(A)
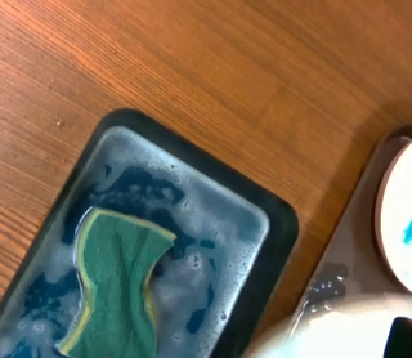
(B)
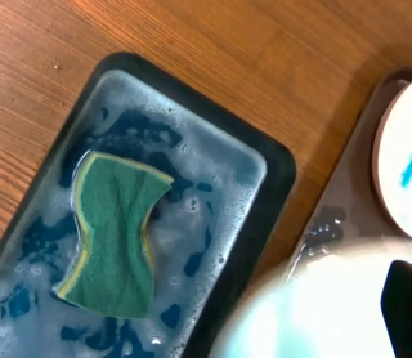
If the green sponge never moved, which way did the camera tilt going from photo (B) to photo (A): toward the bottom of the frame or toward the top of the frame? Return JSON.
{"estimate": "toward the top of the frame"}
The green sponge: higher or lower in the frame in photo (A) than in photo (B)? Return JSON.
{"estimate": "lower"}
